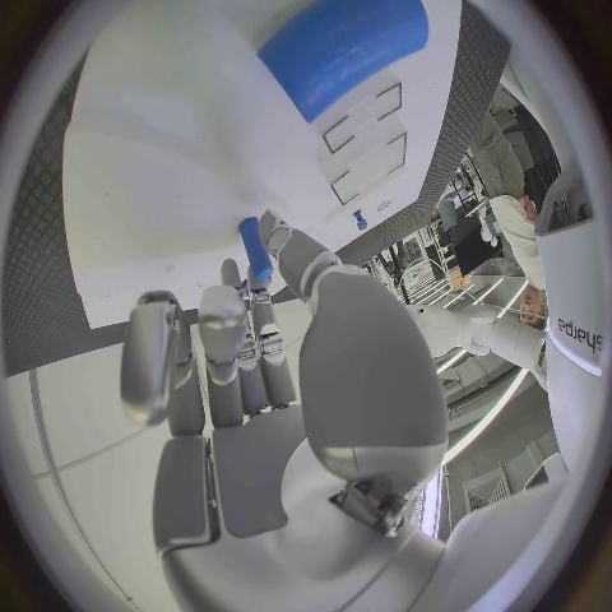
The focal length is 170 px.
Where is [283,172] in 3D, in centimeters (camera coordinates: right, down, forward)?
(-1.1, -7.5, 10.7)

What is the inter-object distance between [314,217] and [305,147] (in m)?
0.09

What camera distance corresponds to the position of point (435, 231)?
2579mm

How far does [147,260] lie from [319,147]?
0.15 meters

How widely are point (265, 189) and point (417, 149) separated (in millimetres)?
161

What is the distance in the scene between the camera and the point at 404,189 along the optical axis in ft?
0.66

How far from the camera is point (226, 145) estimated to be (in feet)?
0.23

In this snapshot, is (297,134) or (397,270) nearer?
(297,134)

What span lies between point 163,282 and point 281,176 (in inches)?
5.48

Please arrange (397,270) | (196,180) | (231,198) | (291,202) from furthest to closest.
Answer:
(397,270), (291,202), (231,198), (196,180)

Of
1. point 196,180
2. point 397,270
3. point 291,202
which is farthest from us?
point 397,270

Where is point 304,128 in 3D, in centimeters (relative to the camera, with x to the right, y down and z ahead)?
(0.2, -8.2, 7.9)

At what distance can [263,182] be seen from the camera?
0.353 feet

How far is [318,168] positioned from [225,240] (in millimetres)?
93

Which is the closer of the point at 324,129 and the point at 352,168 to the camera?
the point at 324,129

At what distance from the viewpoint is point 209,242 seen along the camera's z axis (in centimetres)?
13.3

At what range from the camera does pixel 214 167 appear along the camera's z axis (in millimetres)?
79

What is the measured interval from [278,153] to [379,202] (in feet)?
0.56

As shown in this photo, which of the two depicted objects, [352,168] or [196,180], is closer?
[196,180]

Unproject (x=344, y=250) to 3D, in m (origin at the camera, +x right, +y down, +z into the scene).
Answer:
(0.104, -0.102, 0.384)

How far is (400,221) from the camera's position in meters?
0.36

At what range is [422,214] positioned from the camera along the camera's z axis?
1.283 feet

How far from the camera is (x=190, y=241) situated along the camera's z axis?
118mm
